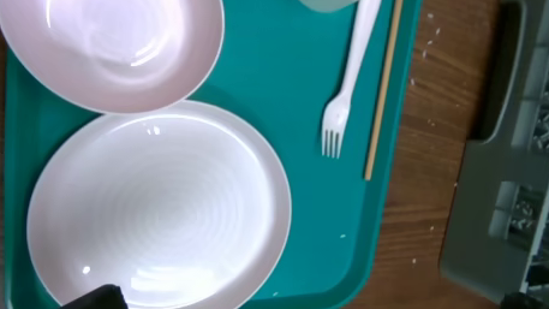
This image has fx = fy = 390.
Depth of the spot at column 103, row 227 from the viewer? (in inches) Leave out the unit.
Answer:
11.7
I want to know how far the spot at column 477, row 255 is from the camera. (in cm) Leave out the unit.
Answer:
40.3
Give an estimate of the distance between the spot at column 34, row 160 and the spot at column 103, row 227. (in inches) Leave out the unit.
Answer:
2.5
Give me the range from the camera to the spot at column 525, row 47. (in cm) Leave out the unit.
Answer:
37.5
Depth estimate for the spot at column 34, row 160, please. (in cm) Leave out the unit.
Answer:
27.3
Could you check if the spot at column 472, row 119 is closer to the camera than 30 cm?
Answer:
no
